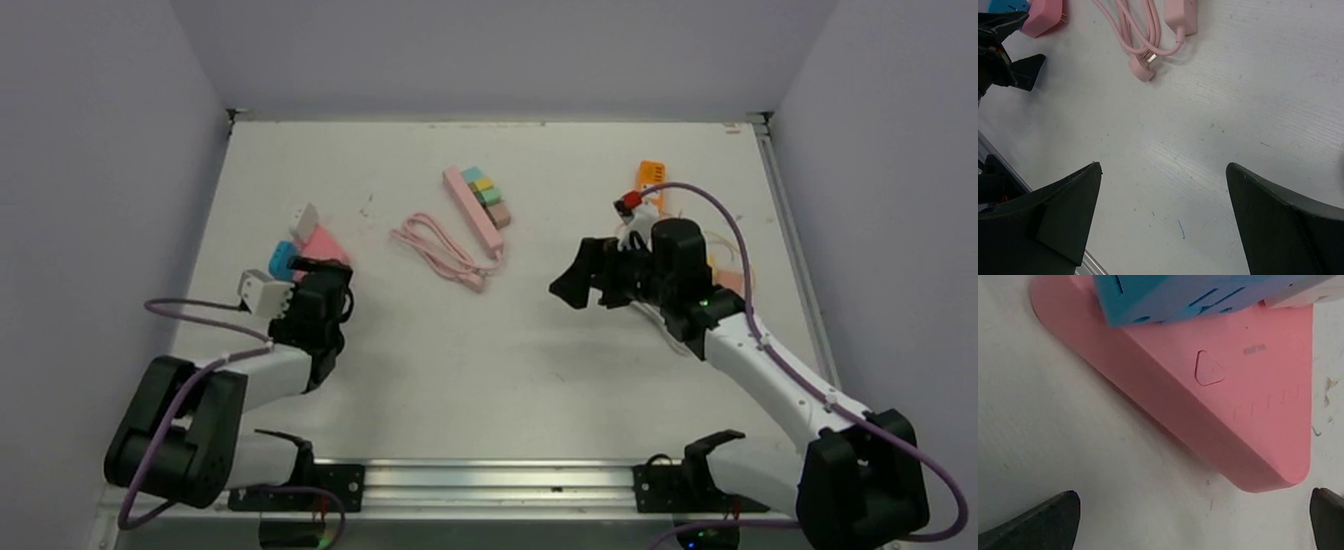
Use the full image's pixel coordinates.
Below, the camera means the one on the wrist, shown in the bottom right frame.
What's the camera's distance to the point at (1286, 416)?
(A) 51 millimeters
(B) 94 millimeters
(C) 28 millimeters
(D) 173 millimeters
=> D
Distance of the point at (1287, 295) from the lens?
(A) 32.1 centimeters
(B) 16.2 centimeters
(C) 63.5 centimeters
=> B
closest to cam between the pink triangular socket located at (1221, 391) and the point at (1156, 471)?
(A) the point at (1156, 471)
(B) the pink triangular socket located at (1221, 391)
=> B
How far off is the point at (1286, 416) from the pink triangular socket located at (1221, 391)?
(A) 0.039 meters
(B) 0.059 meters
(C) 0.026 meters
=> A
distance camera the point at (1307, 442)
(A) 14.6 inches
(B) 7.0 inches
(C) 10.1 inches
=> B
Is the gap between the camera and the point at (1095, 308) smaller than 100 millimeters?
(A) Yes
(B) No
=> B
